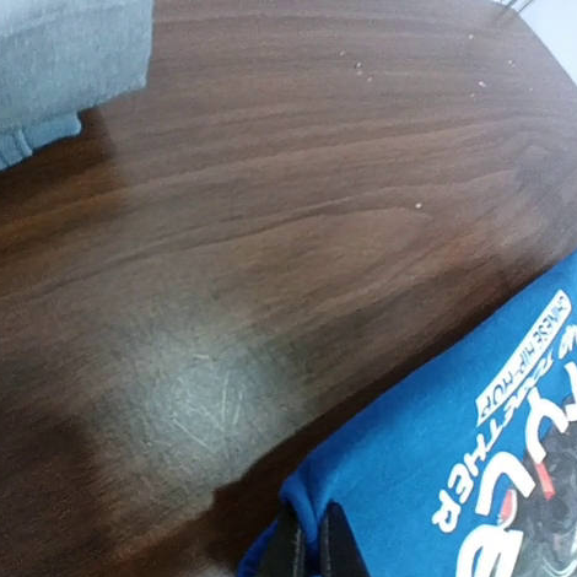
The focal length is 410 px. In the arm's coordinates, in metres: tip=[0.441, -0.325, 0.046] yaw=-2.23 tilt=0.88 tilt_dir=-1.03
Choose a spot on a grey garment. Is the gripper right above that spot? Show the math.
Grey garment: at (64, 60)
Where the gripper would land: (311, 521)
Error right in the picture ≈ -0.082 m
Error up in the picture ≈ 0.102 m
Picture right, in the arm's axes = (cos(yaw), sin(yaw)) = (cos(-2.23), sin(-2.23)) = (-0.612, -0.790)
Picture up, in the arm's axes = (-sin(yaw), cos(yaw)) = (0.790, -0.612)
Move = error right × picture right + error up × picture up = -0.082 × (-0.612, -0.790) + 0.102 × (0.790, -0.612) = (0.131, 0.002) m
Target = tip + move = (0.441, -0.325) + (0.131, 0.002) = (0.572, -0.323) m
Distance to move = √(0.131² + 0.002²) = 0.131 m
Lined up (within 0.02 m)? 0.131 ≥ 0.02, so no
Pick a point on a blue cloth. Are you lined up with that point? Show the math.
Blue cloth: at (511, 467)
Where the gripper would land: (311, 521)
Error right in the picture ≈ 0.092 m
Error up in the picture ≈ 0.009 m
Picture right, in the arm's axes = (cos(yaw), sin(yaw)) = (cos(-2.23), sin(-2.23)) = (-0.612, -0.790)
Picture up, in the arm's axes = (-sin(yaw), cos(yaw)) = (0.790, -0.612)
Move = error right × picture right + error up × picture up = 0.092 × (-0.612, -0.790) + 0.009 × (0.790, -0.612) = (-0.049, -0.078) m
Target = tip + move = (0.441, -0.325) + (-0.049, -0.078) = (0.392, -0.403) m
Distance to move = √((-0.049)² + (-0.078)²) = 0.092 m
Lined up (within 0.02 m)? 0.092 ≥ 0.02, so no
